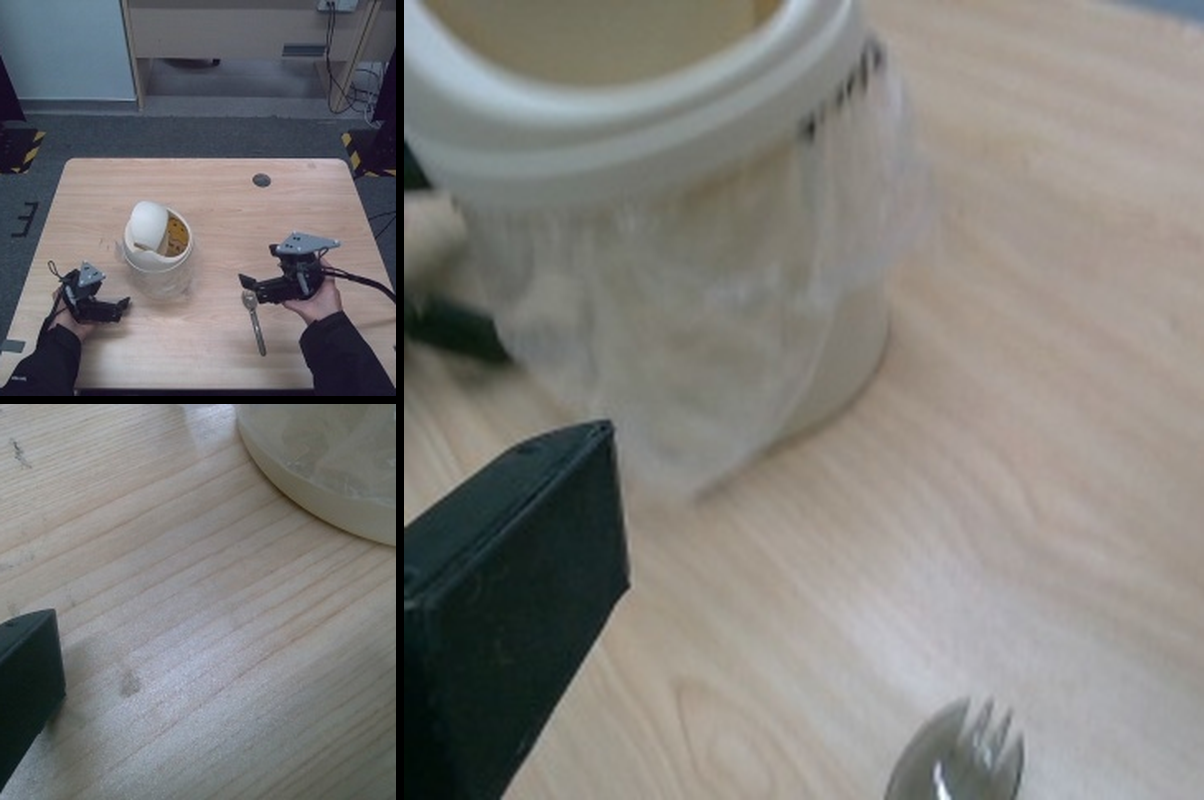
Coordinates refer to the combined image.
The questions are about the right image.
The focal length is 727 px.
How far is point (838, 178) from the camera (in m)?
0.21
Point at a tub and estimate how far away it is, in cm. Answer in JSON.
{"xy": [689, 251], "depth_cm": 19.9}
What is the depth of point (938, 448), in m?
0.27
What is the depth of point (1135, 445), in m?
0.26
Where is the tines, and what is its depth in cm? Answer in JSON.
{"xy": [982, 734], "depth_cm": 20.7}
